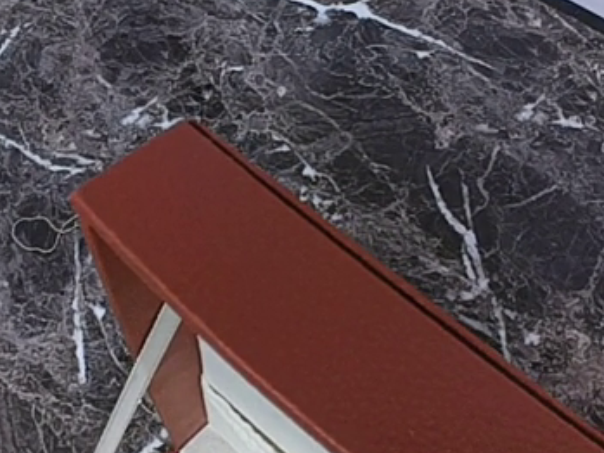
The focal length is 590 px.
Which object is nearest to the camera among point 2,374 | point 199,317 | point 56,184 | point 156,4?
point 199,317

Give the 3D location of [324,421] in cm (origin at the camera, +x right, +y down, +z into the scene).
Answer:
(0.3, 2.6, 7.8)

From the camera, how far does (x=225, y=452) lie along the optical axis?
0.762 ft

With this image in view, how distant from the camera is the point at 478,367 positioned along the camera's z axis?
8.6 cm

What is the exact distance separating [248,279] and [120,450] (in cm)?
24.7

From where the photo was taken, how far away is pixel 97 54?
397 mm

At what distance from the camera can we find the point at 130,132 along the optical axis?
0.367m

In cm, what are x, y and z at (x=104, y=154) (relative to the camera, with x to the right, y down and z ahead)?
(-12.6, -4.4, 36.2)

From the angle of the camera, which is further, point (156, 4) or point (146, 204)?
point (156, 4)

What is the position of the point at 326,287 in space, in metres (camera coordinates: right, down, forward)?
(0.004, 0.009, 0.091)

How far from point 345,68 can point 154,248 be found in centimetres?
30.2

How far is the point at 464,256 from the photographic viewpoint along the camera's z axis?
314mm

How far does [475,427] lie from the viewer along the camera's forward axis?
0.259 ft

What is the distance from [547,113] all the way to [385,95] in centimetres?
10.4

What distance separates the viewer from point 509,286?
30.5 cm

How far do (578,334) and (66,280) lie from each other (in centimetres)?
29.0

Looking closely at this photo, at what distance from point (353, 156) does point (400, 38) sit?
9.5cm

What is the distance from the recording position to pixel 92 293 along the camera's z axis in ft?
1.073

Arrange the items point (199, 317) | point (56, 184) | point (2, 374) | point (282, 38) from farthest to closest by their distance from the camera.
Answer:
point (282, 38)
point (56, 184)
point (2, 374)
point (199, 317)

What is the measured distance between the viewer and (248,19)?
394 mm

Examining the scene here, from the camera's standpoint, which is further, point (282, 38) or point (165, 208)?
point (282, 38)

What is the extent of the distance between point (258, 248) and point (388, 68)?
300 millimetres

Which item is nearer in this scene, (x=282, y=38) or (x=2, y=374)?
(x=2, y=374)
